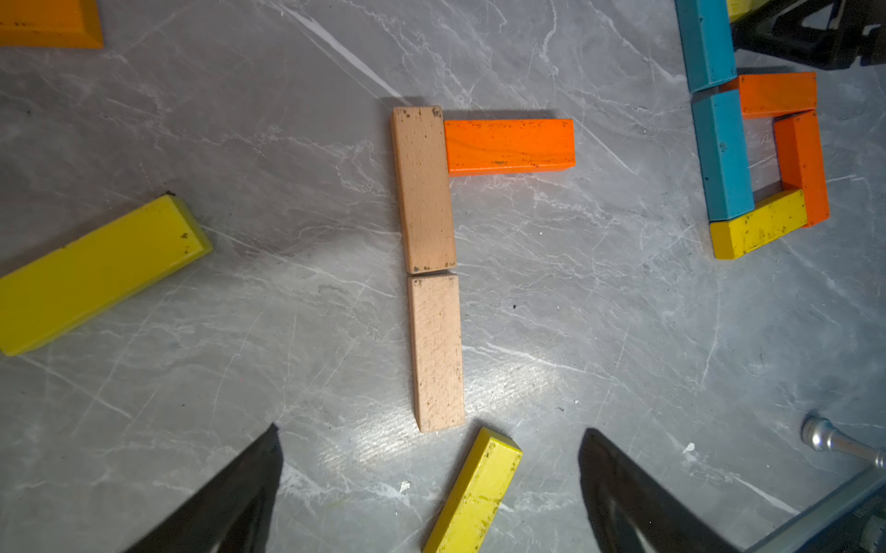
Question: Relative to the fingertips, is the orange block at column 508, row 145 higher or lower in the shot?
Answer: The orange block at column 508, row 145 is higher in the shot.

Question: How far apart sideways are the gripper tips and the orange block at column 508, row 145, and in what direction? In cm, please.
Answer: Lining my fingers up with the orange block at column 508, row 145 takes a sideways move of 4.6 cm to the right.

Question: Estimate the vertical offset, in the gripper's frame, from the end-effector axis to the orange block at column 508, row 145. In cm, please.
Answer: Measured in the wrist cam image, the orange block at column 508, row 145's vertical distance from the end effector's aim line is 6.7 cm up.

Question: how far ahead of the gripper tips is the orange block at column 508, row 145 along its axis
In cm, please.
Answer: The along-axis distance from the fingertips to the orange block at column 508, row 145 works out to 14.1 cm.

